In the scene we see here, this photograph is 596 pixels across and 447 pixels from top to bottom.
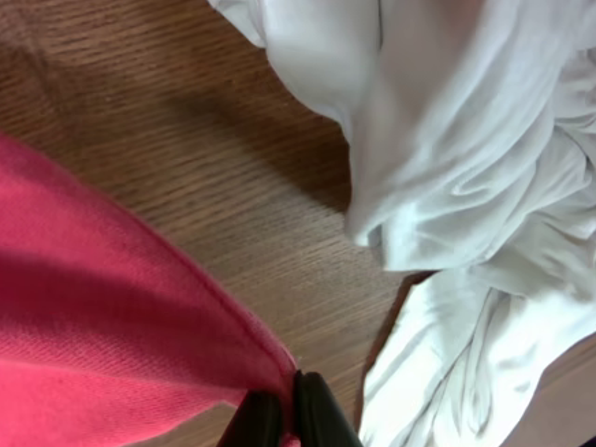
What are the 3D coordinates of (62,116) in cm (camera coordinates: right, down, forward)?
(-7.7, -3.5, 14.5)

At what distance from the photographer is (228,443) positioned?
0.062 m

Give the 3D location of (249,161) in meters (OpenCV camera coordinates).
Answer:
(-0.019, -0.025, 0.178)

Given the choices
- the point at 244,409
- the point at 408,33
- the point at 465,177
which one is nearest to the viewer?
the point at 244,409

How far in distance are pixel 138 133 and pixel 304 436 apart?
0.408ft

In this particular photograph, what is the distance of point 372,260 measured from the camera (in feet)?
0.741

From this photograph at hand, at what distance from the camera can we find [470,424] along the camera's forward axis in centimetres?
27.7

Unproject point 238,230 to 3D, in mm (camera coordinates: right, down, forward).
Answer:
(-25, 3, 188)

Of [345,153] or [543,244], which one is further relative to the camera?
[543,244]

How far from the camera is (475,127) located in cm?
10.4

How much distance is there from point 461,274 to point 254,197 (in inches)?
5.30

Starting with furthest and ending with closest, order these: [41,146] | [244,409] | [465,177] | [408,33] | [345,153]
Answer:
1. [345,153]
2. [41,146]
3. [465,177]
4. [408,33]
5. [244,409]

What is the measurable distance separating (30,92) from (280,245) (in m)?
0.111

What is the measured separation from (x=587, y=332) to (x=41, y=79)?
28.3 cm

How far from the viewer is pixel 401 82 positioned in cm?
10.6

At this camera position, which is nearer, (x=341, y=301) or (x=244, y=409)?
(x=244, y=409)

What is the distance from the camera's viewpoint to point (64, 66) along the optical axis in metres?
0.139

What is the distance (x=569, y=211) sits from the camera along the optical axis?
0.232m

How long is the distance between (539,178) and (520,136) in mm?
97

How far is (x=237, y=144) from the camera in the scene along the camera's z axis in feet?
0.566

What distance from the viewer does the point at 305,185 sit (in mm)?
192

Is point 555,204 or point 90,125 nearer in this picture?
point 90,125

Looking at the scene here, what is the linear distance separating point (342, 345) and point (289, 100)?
0.137m
